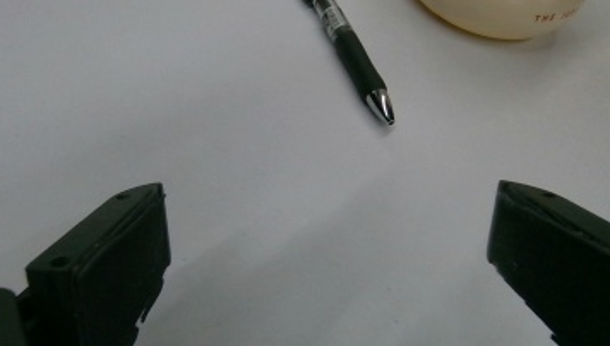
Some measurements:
**Question:** Is pixel (x=50, y=220) farther from the camera than pixel (x=110, y=21), or is it the other way around?
**Answer:** Pixel (x=110, y=21) is more distant.

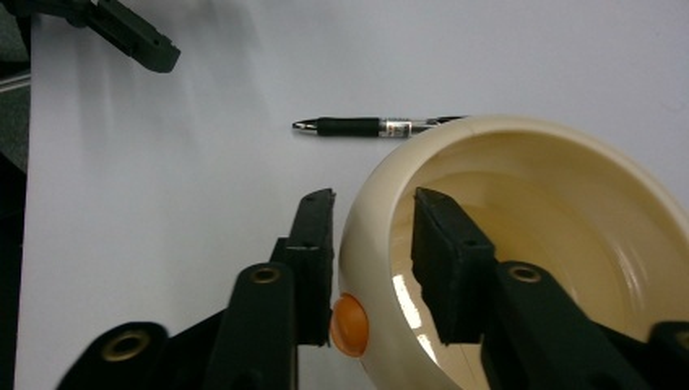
**Question:** Is pixel (x=137, y=122) farther from the camera than pixel (x=52, y=319), or is it the other way around?
**Answer:** Pixel (x=137, y=122) is more distant.

